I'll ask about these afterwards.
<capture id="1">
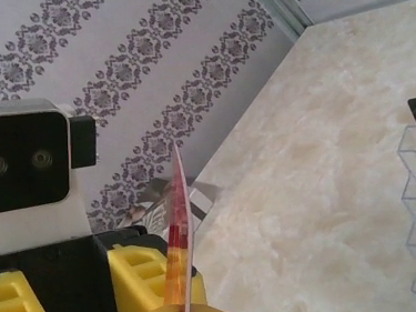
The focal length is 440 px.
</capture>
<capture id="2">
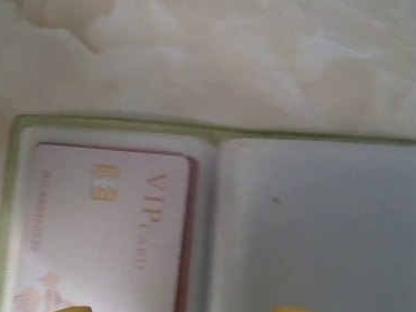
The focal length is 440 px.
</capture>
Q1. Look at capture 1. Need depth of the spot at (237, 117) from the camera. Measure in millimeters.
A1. Roughly 858mm.

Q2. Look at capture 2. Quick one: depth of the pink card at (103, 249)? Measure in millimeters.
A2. Roughly 140mm.

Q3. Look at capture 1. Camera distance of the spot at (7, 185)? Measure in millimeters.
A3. Roughly 171mm.

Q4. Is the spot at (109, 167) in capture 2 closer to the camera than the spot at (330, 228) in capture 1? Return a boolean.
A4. True

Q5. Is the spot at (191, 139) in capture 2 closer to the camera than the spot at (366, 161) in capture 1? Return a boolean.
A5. True

